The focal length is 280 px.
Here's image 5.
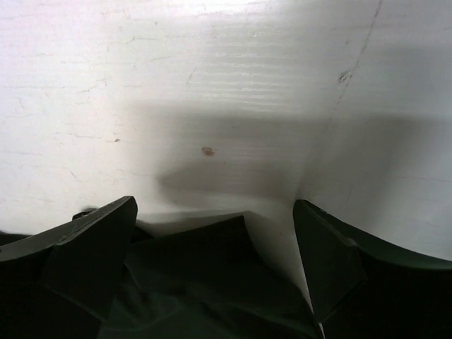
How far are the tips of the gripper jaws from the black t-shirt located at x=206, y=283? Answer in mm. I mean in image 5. 58 mm
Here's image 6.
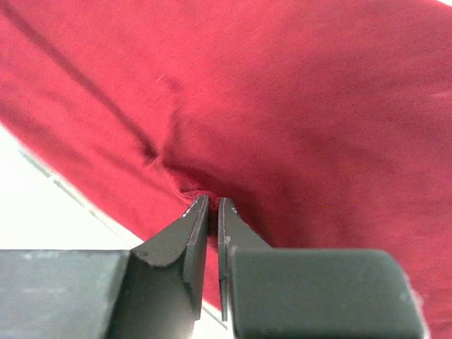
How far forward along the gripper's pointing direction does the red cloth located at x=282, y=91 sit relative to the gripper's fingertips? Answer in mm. 40 mm
